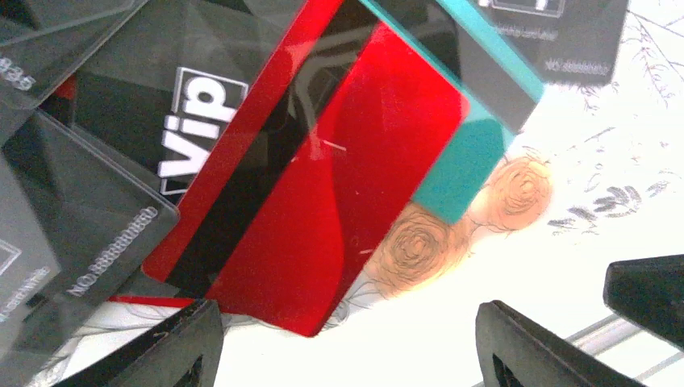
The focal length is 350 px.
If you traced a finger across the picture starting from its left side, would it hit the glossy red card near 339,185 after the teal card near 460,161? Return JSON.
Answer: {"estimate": "no"}
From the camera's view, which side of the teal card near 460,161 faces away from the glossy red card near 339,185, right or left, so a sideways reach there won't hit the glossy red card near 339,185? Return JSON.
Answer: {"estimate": "right"}
